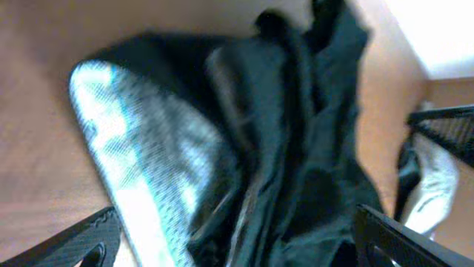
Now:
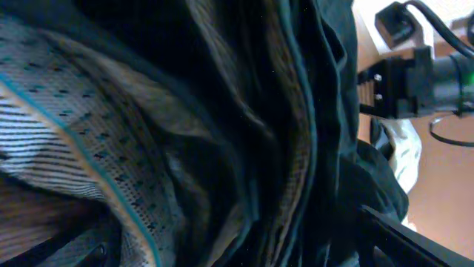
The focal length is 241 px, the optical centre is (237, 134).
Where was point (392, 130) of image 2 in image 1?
[423, 160]
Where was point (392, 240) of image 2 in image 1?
on the gripper
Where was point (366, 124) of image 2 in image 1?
[395, 149]
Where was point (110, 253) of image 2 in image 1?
on the gripper
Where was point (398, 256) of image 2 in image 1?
on the gripper
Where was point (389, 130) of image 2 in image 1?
[420, 159]
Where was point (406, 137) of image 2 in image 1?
[438, 169]
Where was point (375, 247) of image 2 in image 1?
on the gripper
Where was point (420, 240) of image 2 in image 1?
on the gripper
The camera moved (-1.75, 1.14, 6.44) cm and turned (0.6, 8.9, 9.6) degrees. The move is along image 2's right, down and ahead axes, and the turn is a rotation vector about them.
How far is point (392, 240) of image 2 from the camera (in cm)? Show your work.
Match in image 1: it moves with the camera, so can't triangulate
Depth by eye ≈ 7.1 cm
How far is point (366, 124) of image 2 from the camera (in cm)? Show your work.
Match in image 1: (395, 149)
Lens distortion: small
Without the rotation = (395, 149) rotated by (-0.6, -8.9, -9.6) degrees = (347, 129)
Shift in x = 347 - 366 = -19 px
Pixels from centre = 347 - 237 = 110 px
Depth = (focal length · move right - pixels from centre · move ahead) / shift = (241 · (-1.75) - 110 · 6.44) / (-19) = (-421.75 - 708.4) / (-19) = -1130.15 / (-19) = 59.5 cm
